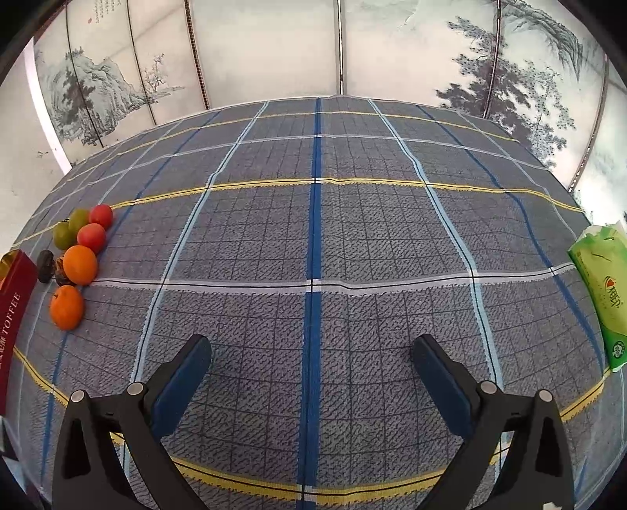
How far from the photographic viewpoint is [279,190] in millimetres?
199

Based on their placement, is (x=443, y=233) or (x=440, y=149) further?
(x=440, y=149)

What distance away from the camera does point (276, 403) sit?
0.325 ft

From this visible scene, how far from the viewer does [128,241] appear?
0.578 ft

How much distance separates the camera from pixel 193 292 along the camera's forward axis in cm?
13.9

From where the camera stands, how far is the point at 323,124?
0.972 feet

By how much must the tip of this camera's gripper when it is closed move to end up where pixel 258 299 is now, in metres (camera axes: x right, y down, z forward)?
(-0.032, -0.018, 0.005)

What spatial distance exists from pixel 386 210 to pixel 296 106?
32.2cm

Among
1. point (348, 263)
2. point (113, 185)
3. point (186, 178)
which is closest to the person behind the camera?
point (348, 263)

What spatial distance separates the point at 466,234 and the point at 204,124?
1.456 feet

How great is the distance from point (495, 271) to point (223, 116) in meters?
0.486

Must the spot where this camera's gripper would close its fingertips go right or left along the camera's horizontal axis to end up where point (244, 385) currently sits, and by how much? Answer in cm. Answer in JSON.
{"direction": "left", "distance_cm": 3.4}

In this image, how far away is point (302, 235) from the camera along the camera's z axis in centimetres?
16.3

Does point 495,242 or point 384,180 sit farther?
point 384,180

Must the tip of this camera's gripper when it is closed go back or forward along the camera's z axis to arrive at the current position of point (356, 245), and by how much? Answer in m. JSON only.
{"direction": "forward", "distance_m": 0.026}

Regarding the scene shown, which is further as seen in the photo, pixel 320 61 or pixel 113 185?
pixel 320 61

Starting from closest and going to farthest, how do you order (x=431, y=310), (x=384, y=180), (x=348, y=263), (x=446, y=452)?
(x=446, y=452), (x=431, y=310), (x=348, y=263), (x=384, y=180)

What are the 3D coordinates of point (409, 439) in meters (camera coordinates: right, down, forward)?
(0.044, 0.078, 0.082)

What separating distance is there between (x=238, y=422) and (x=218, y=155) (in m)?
0.280

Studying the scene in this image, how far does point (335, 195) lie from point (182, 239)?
127mm

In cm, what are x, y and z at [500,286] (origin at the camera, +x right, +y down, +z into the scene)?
(12.6, 1.3, 12.6)

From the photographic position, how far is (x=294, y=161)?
0.229m

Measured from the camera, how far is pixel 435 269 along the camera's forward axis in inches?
5.42

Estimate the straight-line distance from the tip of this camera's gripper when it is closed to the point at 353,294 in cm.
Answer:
3.0

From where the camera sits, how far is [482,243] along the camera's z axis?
149mm

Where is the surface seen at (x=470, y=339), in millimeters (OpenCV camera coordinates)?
(88, 40, 108)

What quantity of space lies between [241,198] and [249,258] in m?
0.069
